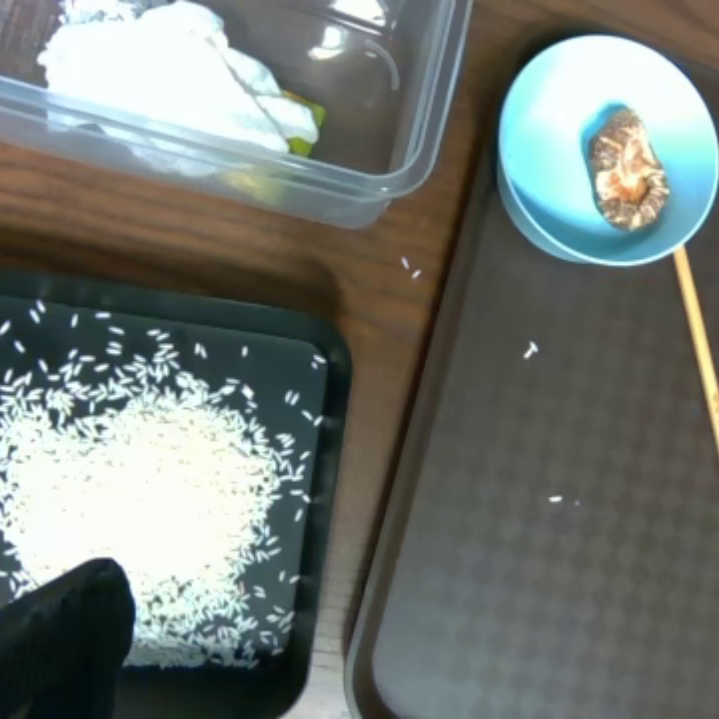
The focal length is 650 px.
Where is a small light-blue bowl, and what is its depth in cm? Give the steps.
Position in the image: (598, 72)
Edges: (500, 150), (718, 150)
Apparent size = 718 - 500 = 218 px
Actual size ≈ 11.6 cm
Distance = focal length × actual size / apparent size = 650 × 11.6 / 218 = 34.6 cm
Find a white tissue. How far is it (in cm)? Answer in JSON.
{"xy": [152, 66], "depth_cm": 28.4}
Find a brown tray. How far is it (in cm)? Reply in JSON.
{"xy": [552, 610], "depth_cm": 35.1}
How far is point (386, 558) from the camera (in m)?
0.335
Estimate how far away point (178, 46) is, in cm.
28.5
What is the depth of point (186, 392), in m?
0.321
